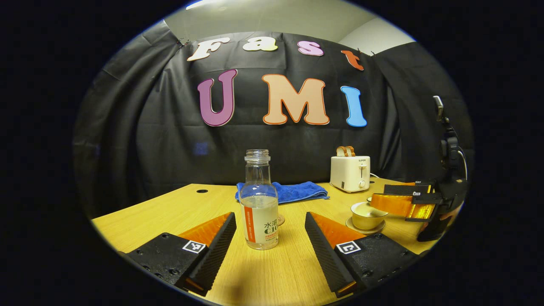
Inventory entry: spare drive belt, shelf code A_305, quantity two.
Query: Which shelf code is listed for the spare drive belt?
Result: The shelf code listed is A_305.
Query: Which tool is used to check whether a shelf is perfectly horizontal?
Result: A spirit level
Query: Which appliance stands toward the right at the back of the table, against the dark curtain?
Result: It is a white toaster.
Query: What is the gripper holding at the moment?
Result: Nothing
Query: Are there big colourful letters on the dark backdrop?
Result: Yes, there are
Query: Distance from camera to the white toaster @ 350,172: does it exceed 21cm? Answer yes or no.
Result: yes
